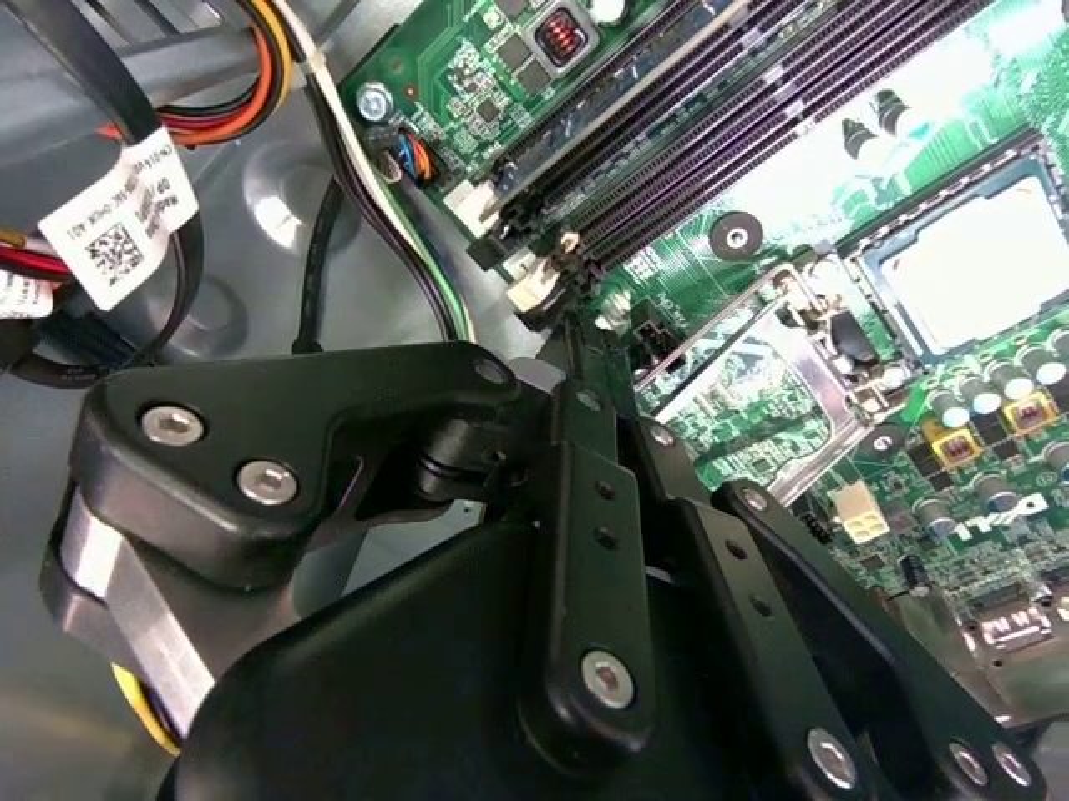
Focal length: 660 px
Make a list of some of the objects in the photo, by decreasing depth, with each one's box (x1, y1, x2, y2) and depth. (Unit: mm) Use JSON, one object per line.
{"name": "silver capacitor", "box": [914, 499, 957, 539], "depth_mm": 190}
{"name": "silver capacitor", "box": [974, 474, 1019, 514], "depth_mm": 178}
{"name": "silver capacitor", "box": [929, 389, 970, 429], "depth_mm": 166}
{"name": "black cable", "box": [292, 180, 344, 354], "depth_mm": 164}
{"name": "silver capacitor", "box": [959, 377, 1002, 416], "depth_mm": 164}
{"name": "silver capacitor", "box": [1017, 345, 1067, 385], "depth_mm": 157}
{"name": "black RAM slot", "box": [581, 0, 990, 267], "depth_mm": 148}
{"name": "metal screw", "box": [356, 82, 394, 123], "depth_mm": 141}
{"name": "black RAM slot", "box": [570, 0, 924, 239], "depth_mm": 139}
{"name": "black RAM slot", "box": [529, 0, 805, 207], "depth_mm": 126}
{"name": "metal screw", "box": [476, 359, 509, 385], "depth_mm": 116}
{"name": "metal screw", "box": [994, 744, 1032, 788], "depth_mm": 81}
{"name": "metal screw", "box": [949, 743, 989, 786], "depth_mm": 77}
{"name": "black cable", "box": [3, 0, 204, 389], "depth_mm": 76}
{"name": "metal screw", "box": [140, 406, 205, 447], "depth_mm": 73}
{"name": "metal screw", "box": [237, 461, 299, 506], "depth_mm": 72}
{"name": "metal screw", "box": [807, 728, 859, 789], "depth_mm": 66}
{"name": "metal screw", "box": [581, 651, 635, 709], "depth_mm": 64}

